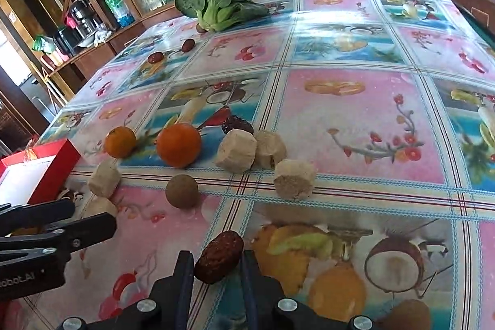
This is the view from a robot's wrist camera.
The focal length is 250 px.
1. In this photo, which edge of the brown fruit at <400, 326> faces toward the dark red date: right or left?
Left.
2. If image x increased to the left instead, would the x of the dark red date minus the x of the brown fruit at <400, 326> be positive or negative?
Positive.
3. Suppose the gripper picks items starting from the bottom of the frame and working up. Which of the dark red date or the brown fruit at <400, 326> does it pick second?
The dark red date.
